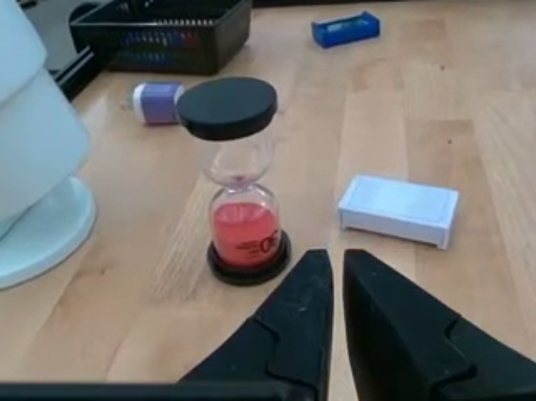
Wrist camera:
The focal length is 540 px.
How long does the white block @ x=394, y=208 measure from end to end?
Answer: About 6.0 centimetres.
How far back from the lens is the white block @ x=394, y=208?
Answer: About 29.5 centimetres.
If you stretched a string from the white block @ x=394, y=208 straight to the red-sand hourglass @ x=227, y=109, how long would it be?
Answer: About 11.4 centimetres.
